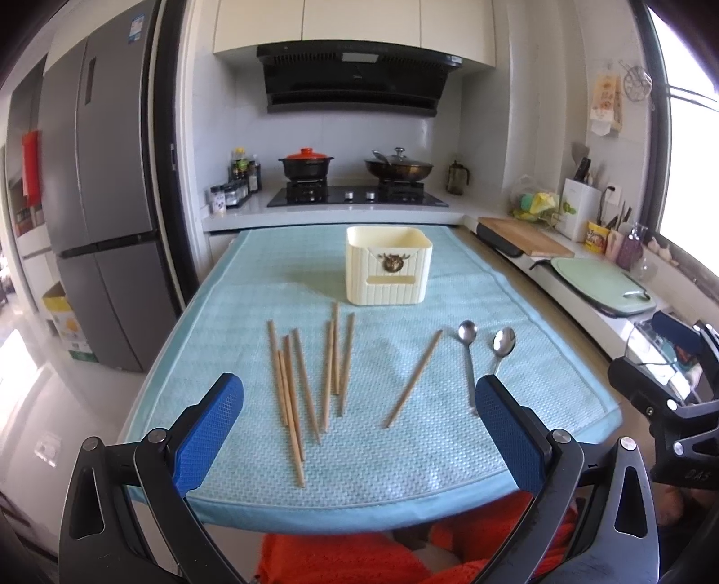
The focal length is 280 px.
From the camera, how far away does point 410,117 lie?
1.293 meters

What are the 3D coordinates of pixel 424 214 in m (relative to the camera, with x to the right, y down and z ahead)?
(0.257, -0.317, 1.010)

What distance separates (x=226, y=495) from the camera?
0.741 feet

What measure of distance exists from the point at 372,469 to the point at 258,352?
0.872 ft

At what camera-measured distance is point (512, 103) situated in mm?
853

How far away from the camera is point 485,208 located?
114.6cm

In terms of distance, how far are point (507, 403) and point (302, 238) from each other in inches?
33.86

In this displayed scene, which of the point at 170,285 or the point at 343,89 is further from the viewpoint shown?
the point at 343,89

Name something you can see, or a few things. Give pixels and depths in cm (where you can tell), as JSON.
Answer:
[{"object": "stove", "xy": [354, 195], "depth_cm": 116.9}, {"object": "wooden board", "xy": [523, 236], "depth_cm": 76.7}, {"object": "light blue mat", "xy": [404, 457], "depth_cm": 28.2}, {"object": "grey fridge", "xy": [104, 215]}, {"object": "green board", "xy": [602, 289]}, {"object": "cream ribbed utensil holder", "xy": [388, 265], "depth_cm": 51.3}]

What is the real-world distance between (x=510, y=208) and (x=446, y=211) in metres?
0.365

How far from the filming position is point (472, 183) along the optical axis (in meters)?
1.301

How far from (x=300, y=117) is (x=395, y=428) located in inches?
58.71

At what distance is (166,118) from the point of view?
0.626 meters

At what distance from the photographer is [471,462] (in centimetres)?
27.3

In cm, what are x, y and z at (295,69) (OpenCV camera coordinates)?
(-28.8, -105.2, 94.1)

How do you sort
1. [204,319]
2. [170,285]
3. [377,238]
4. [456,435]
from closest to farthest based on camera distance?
[456,435] < [204,319] < [377,238] < [170,285]

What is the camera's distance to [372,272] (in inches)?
20.46

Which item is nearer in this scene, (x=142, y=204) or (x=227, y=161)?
(x=142, y=204)
